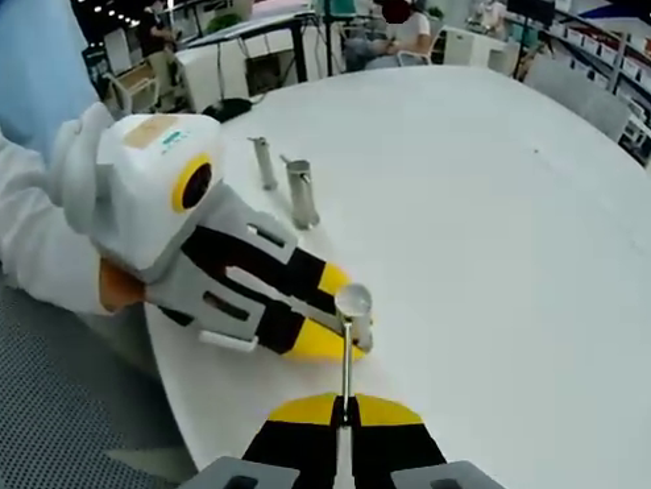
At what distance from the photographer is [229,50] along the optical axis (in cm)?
148.0

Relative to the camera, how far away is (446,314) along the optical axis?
0.638 ft

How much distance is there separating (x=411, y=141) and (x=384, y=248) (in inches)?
8.09

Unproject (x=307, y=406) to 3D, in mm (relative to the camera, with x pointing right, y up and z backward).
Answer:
(-7, -57, -87)

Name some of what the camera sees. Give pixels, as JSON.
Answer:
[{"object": "cotter pin", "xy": [345, 363]}]

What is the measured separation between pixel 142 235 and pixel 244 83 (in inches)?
77.78

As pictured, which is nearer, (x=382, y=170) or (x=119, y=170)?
(x=119, y=170)

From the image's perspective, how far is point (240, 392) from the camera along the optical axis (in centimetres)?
16.7

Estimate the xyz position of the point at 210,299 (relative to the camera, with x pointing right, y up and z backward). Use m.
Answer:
(-0.062, -0.028, -0.138)

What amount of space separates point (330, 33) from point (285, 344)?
2051mm

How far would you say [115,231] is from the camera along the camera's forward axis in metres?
0.091

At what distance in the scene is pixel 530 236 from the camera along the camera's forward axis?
0.239m

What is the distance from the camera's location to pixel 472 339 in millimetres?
178

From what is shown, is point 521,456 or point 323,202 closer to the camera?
point 521,456

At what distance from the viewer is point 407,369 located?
170 millimetres

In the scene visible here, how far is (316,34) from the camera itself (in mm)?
1630

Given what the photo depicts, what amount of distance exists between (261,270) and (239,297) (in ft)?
0.107

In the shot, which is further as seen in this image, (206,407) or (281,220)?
(281,220)
